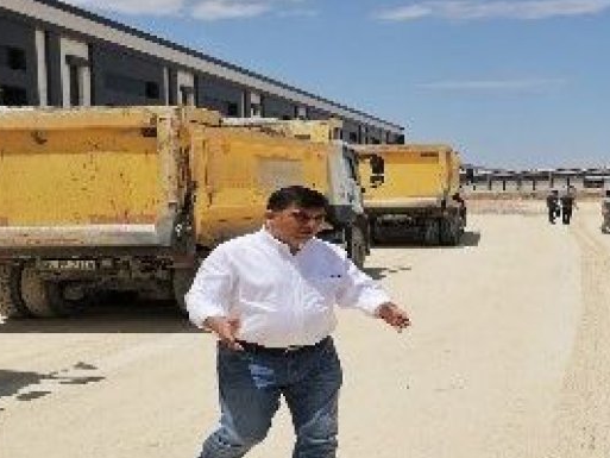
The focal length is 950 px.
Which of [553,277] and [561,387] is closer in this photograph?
[561,387]

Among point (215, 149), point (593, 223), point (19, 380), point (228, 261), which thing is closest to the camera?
point (228, 261)

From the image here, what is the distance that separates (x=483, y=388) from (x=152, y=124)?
4896 mm

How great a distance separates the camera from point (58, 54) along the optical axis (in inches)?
1495

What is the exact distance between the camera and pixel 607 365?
25.5 feet

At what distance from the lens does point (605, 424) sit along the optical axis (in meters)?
5.92

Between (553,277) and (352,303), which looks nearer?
(352,303)

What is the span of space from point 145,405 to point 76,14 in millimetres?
34638

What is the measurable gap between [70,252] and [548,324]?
16.9ft

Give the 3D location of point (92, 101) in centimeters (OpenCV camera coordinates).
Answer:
(-861, -522, 4101)

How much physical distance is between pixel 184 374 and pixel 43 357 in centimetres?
174

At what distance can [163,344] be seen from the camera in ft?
31.4

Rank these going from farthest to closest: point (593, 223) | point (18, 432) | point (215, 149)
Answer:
point (593, 223) → point (215, 149) → point (18, 432)

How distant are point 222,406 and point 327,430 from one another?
473 mm

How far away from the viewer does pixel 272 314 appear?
159 inches

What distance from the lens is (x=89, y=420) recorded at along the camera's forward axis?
6545mm

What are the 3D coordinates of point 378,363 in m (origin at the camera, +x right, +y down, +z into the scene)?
(0.64, 1.16, 8.19)

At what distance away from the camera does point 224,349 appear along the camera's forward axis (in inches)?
165

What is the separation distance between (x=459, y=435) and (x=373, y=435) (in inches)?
21.0

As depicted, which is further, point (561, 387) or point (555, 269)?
point (555, 269)

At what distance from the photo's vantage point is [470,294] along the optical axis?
13211mm

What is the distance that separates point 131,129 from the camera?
33.9ft

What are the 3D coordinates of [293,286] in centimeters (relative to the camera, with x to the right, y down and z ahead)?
(-4, 24, 409)
